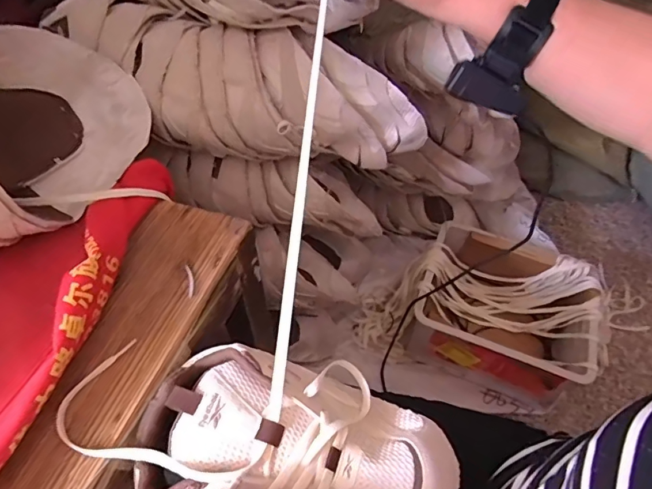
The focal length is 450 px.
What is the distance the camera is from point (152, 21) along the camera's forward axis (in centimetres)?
54.0

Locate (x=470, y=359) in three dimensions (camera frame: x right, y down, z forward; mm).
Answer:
(262, 208, 811)

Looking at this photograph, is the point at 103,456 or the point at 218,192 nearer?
the point at 103,456

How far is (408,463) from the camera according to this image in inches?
12.67

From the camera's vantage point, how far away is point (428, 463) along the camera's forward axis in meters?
0.322

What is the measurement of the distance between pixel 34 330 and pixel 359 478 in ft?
0.929

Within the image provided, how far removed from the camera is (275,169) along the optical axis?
2.136 ft

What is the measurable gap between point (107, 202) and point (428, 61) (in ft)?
1.555

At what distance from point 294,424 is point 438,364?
0.582 metres

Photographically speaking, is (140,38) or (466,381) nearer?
(140,38)

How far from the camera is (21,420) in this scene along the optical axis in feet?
0.994

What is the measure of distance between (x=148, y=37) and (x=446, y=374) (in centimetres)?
73.0

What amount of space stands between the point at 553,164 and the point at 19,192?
1141 mm

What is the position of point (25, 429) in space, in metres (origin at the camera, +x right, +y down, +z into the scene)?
(-0.203, 0.125, 0.303)

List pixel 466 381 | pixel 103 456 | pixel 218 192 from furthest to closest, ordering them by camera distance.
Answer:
pixel 466 381 > pixel 218 192 > pixel 103 456

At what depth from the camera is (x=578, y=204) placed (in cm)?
120.4

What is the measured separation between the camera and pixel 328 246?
0.952 meters

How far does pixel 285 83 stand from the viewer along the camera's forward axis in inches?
21.29

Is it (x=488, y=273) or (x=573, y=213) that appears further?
(x=573, y=213)

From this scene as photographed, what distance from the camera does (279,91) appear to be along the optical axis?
1.775 ft

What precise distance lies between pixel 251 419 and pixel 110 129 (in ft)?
1.165

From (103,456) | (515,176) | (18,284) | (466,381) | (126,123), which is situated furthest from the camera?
(515,176)

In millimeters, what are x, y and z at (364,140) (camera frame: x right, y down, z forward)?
(51, -139, 602)
